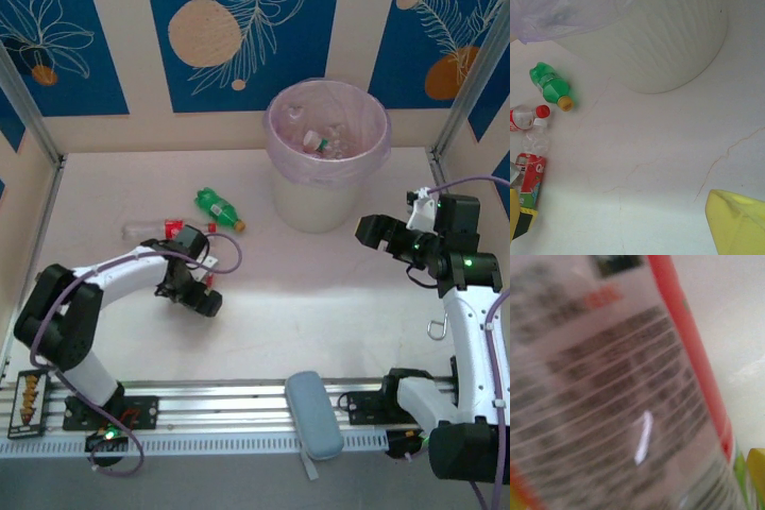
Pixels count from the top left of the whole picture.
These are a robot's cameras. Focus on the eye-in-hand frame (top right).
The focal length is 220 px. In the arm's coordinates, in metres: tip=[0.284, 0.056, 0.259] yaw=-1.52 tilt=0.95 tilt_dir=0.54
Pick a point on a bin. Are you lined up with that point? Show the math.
Bin: at (671, 41)
Spot straight below the gripper: (711, 198)
Gap right in the picture ≈ 0.001 m
Gap up in the picture ≈ 0.171 m
Picture right, in the arm's axes = (cos(yaw), sin(yaw)) = (cos(-1.52), sin(-1.52)) = (0.051, -0.999)
Picture up, in the arm's axes = (-sin(yaw), cos(yaw)) = (0.999, 0.051)
Move = gap right × picture right + gap up × picture up = 0.001 × (0.051, -0.999) + 0.171 × (0.999, 0.051) = (0.171, 0.008) m
New position = tip + move = (0.284, 0.056) + (0.171, 0.008) = (0.455, 0.064) m
Distance to move = √(0.171² + 0.008²) = 0.171 m
Lined up (within 0.02 m)? 0.171 ≥ 0.02, so no
